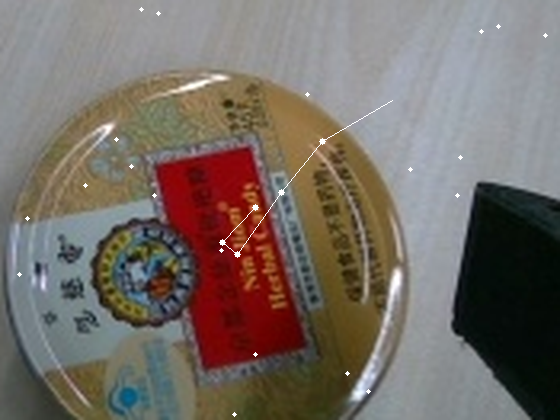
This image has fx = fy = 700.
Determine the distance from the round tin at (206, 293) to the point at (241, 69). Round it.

Roughly 6 centimetres

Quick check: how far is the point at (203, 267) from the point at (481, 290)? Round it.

Roughly 4 centimetres

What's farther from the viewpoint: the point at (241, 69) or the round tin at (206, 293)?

The point at (241, 69)

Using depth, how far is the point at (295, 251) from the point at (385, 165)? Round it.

Roughly 4 centimetres

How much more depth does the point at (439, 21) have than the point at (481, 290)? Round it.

Roughly 7 centimetres

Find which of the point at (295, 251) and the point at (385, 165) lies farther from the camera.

The point at (385, 165)

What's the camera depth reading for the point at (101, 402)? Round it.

Roughly 11 centimetres

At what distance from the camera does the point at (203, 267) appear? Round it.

Roughly 12 centimetres

